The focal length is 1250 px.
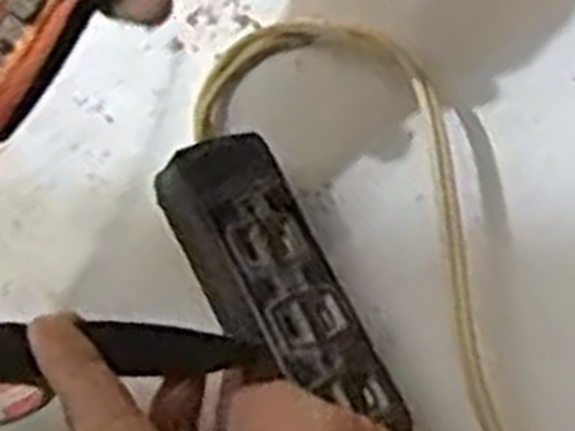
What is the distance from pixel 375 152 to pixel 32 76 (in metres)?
0.14

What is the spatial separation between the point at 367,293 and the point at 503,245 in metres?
0.05

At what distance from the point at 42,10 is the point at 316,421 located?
150 millimetres

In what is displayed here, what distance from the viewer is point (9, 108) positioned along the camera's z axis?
39.0 cm

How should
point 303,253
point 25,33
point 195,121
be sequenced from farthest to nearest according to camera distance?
point 195,121, point 303,253, point 25,33

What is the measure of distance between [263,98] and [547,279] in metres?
0.13

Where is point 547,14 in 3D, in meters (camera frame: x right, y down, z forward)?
(0.105, -0.082, 0.496)

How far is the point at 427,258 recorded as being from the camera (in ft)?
1.53

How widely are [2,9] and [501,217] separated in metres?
0.20

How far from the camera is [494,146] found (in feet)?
1.58

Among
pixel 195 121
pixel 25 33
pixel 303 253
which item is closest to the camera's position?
pixel 25 33

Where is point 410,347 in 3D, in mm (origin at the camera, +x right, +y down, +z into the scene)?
(45, 49, 456)

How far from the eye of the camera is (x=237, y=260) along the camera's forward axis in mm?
436

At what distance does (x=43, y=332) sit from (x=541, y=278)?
18.2 cm

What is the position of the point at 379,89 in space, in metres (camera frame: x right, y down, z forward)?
(0.036, -0.049, 0.487)

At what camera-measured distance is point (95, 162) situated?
49.2cm

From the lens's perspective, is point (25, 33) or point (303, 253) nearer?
point (25, 33)

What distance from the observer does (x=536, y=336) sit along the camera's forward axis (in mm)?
452

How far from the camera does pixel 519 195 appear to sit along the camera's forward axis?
1.551 feet

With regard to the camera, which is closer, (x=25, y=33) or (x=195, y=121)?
(x=25, y=33)

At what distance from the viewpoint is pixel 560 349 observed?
0.45 m

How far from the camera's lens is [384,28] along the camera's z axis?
1.629 ft
